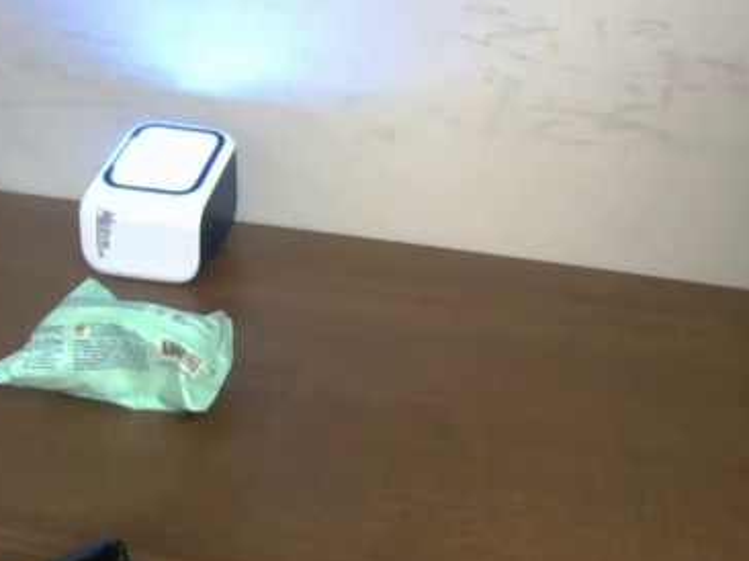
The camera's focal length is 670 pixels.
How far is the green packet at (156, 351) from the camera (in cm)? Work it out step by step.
True size ≈ 10.7 cm
Edges: (35, 329), (230, 365)
Apparent size = √((230 − 35)² + (365 − 329)²) = 198 px
Distance = focal length × true size ÷ apparent size = 670 × 10.7 ÷ 198 = 36.2 cm
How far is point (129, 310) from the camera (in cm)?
36.5
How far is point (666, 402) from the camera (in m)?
0.45
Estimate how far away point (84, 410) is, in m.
0.37
